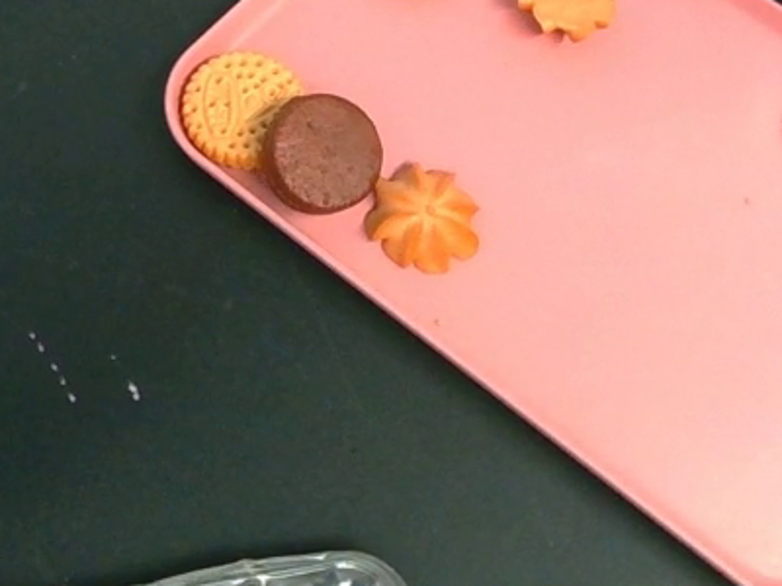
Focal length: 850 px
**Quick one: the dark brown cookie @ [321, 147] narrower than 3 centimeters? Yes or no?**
no

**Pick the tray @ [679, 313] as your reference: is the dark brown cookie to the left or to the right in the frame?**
left

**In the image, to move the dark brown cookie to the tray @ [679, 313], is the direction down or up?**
down

